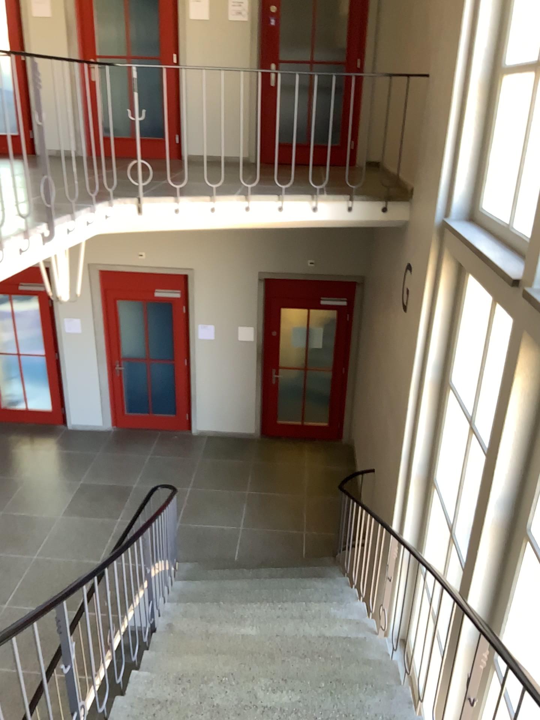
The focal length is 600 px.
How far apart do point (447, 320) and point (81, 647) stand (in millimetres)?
3120

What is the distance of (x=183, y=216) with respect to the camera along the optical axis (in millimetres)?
4738

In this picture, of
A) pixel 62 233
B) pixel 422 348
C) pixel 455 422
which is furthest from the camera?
pixel 422 348

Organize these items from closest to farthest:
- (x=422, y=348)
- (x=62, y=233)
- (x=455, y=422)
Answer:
(x=62, y=233) → (x=455, y=422) → (x=422, y=348)

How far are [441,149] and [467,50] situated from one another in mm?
603

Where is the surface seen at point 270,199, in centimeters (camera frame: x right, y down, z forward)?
(1, -125, 492)

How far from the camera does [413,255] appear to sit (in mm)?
4957

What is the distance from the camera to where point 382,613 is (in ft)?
14.2

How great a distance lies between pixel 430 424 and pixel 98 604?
279cm

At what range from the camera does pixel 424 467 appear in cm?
468

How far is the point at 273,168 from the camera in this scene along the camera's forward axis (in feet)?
15.9

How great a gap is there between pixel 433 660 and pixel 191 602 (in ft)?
7.09

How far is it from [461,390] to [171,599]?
268 centimetres

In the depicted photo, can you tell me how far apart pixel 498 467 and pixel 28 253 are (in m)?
2.78

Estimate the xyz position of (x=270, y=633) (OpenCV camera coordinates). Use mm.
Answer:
(8, 1951, 4184)

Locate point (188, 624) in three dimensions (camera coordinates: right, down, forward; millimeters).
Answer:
(-567, 1918, 4242)

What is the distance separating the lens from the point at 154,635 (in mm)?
4051

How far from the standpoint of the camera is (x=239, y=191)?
487 centimetres

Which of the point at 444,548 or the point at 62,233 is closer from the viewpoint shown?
the point at 62,233

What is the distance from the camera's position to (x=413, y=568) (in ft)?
11.9

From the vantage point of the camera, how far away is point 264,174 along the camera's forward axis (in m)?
4.88
